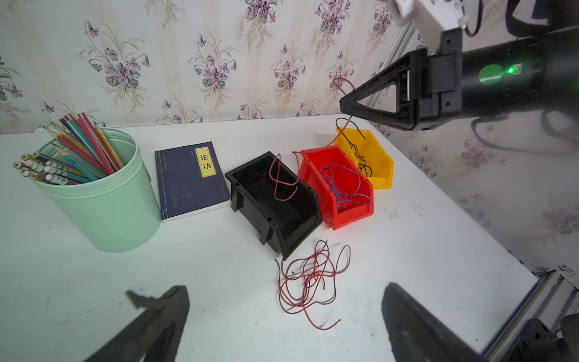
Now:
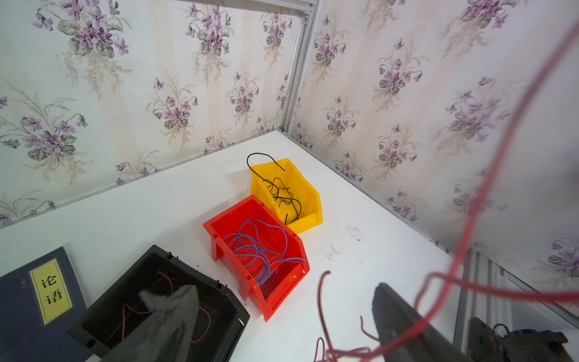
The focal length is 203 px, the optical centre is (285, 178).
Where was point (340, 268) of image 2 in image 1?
[398, 227]
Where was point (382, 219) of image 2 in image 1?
[450, 210]
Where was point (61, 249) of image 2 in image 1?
[210, 142]
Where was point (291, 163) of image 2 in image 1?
[372, 134]
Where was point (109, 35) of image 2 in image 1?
[269, 7]
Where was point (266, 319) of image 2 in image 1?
[334, 228]
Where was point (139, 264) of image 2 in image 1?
[261, 157]
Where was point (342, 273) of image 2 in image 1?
[399, 231]
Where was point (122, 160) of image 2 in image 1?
[245, 102]
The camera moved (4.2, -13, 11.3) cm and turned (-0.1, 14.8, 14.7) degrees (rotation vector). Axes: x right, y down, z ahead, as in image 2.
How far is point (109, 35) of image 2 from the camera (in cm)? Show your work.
In image 1: (269, 7)
Lens distortion: small, but non-square pixels can throw off triangulation
Estimated depth: about 36.4 cm
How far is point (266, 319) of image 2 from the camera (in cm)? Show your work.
In image 1: (334, 228)
Lens distortion: small, but non-square pixels can throw off triangulation
Estimated depth: about 32.4 cm
